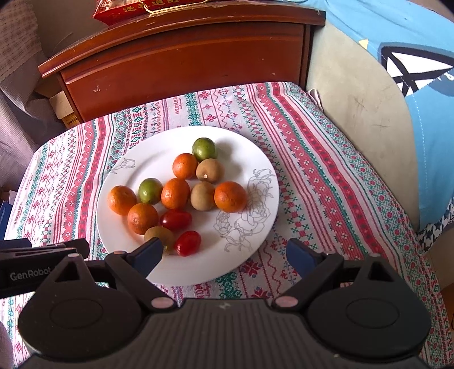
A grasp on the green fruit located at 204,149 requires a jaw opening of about 27 mm.
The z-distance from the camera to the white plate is 191 mm.
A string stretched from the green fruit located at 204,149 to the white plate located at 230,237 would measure 103 mm.
